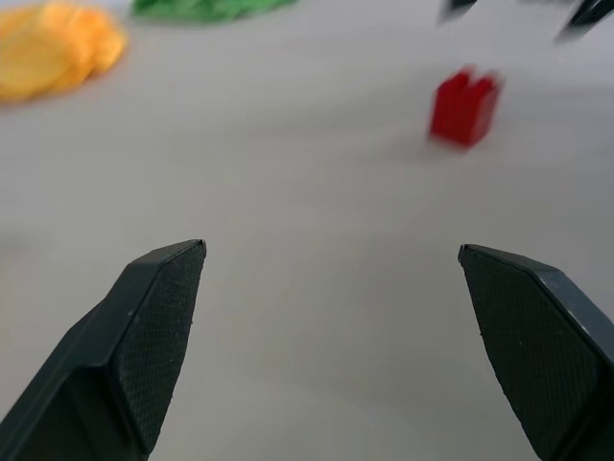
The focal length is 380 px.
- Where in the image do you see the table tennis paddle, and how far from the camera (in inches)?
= can't see any table tennis paddle
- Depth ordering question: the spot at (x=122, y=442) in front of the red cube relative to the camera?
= yes
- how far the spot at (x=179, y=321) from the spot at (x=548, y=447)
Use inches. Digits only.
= 2.9
